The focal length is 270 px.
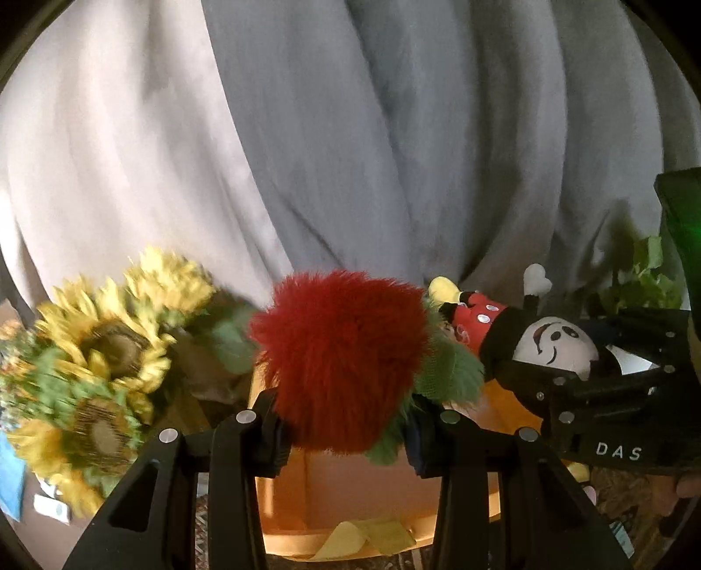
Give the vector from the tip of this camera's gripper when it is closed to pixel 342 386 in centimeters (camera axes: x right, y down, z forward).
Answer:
(-0.1, -1.1, -6.2)

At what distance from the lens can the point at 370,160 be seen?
192mm

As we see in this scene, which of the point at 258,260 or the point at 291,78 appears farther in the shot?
the point at 258,260

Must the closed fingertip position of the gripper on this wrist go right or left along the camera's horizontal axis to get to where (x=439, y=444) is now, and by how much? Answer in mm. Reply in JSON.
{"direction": "right", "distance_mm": 27}

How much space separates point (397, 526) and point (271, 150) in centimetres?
30.6

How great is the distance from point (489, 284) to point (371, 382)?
0.819 ft

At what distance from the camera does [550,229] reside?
22.1 cm

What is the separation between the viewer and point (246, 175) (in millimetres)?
270

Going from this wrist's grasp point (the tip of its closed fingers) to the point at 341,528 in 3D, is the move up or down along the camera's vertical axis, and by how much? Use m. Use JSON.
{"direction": "down", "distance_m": 0.089}

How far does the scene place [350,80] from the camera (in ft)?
0.495

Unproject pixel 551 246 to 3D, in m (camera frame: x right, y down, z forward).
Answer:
(0.303, -0.076, 0.311)

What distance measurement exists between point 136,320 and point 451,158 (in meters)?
0.300

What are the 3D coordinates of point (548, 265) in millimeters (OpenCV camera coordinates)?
(316, -51, 336)

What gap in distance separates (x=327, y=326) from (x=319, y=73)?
0.193m

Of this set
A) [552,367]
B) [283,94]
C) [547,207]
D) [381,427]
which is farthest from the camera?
[547,207]

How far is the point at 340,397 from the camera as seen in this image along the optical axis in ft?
0.224

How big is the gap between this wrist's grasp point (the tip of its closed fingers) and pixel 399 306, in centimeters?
6.2

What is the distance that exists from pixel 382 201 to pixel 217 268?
0.171 metres

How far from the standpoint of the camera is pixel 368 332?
0.074 m

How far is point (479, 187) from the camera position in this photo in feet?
0.787

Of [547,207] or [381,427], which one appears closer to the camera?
[381,427]

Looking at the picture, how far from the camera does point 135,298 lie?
6.16 inches

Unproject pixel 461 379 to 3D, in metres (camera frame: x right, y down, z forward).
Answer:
(0.038, 0.027, 0.083)

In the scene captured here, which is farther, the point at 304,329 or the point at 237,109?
the point at 237,109

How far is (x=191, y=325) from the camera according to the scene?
229mm

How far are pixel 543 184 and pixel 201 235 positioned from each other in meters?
0.325

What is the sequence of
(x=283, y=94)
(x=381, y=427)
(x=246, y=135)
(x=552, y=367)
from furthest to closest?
(x=246, y=135) > (x=283, y=94) > (x=552, y=367) > (x=381, y=427)
